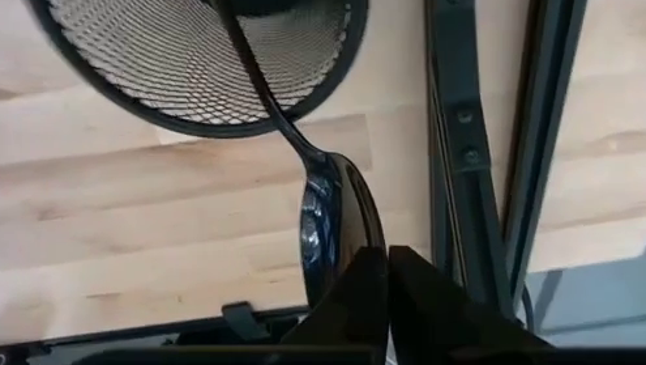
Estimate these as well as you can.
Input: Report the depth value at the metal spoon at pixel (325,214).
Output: The metal spoon at pixel (325,214) sits about 12.7cm away.
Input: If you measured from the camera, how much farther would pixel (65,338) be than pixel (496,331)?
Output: Estimated 35.4cm.
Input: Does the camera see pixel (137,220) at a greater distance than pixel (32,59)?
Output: Yes.
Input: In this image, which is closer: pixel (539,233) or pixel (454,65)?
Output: I'd say pixel (454,65).
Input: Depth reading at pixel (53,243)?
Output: I'd say 32.4cm.
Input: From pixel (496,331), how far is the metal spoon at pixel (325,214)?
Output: It's about 7.1cm.
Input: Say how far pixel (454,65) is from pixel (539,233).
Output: Approximately 17.7cm.
